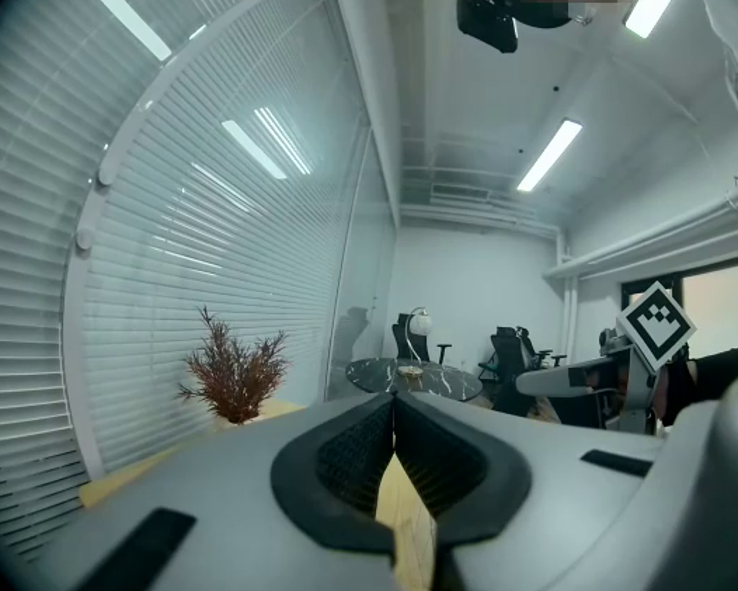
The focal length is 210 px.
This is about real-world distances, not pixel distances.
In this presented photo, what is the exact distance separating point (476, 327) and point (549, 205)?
2564mm

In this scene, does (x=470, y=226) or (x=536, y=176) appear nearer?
(x=536, y=176)

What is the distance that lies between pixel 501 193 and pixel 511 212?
0.36 metres

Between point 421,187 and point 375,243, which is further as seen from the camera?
point 421,187

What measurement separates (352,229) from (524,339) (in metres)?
2.96

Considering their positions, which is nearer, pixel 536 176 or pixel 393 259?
pixel 536 176

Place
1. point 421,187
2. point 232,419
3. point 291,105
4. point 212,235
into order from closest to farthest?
point 232,419 < point 212,235 < point 291,105 < point 421,187

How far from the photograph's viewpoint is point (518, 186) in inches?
82.62

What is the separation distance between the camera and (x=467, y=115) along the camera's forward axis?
6.193 ft

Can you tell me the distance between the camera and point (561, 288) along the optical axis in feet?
9.59

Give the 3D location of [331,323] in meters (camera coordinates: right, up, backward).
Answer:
(-0.211, -0.159, -1.200)

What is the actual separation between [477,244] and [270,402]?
3.66 metres

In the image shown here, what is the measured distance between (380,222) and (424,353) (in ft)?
5.57

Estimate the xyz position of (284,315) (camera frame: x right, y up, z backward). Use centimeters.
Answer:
(-31.9, -7.5, -78.0)

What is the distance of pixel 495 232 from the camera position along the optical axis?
3.26 meters

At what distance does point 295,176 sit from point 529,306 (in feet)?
12.64

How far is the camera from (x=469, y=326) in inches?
125.45

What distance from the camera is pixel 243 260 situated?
0.55 metres

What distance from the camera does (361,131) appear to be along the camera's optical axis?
4.067 feet

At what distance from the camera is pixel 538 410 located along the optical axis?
6.549ft

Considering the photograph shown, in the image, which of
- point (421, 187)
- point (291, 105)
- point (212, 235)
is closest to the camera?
point (212, 235)

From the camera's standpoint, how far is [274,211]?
2.100 feet

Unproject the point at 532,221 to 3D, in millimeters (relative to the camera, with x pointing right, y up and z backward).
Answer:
(2631, 1201, -2729)
